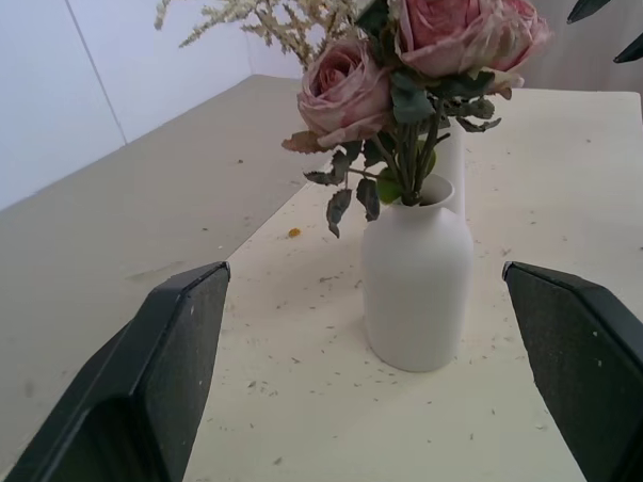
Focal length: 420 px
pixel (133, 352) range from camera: 6.4 centimeters
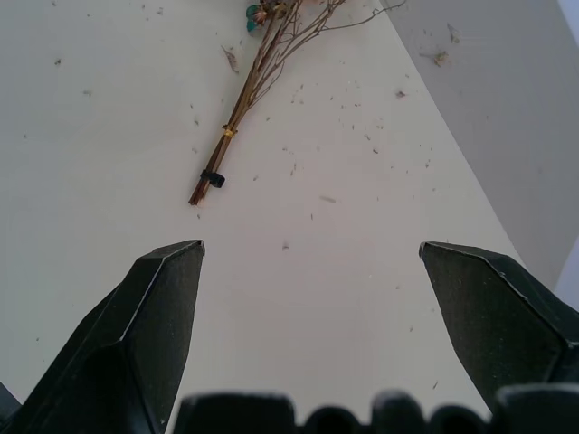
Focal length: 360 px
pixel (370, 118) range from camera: 34.6 centimeters
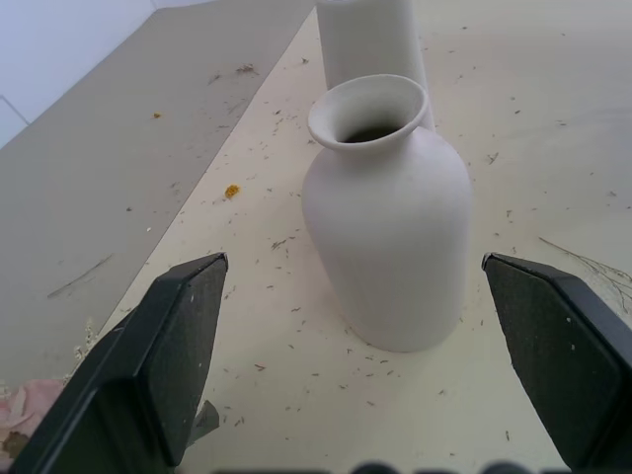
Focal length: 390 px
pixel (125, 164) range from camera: 44.1 centimeters
